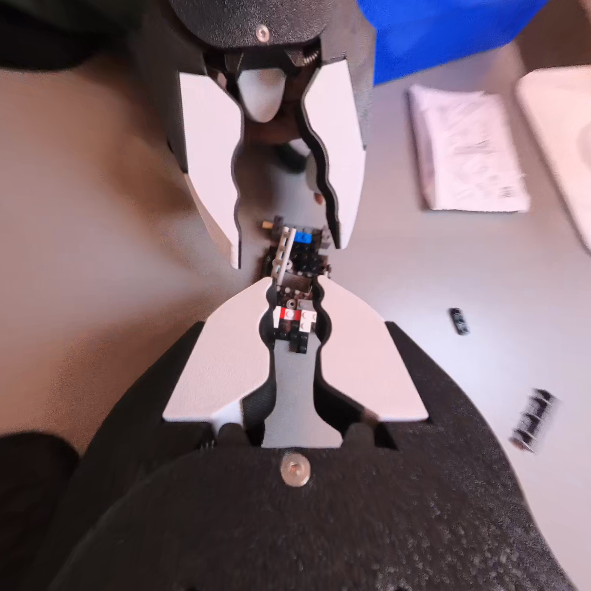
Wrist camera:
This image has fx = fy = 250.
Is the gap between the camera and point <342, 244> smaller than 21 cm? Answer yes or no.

Yes

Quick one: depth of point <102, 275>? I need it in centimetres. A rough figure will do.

About 19 cm

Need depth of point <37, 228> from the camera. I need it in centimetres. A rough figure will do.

About 19 cm

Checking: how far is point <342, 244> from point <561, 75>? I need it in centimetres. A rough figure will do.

About 36 cm

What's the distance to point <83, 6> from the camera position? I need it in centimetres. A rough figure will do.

About 22 cm

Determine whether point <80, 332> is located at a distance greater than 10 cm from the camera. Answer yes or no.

Yes

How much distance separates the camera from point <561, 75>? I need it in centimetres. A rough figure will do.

About 28 cm

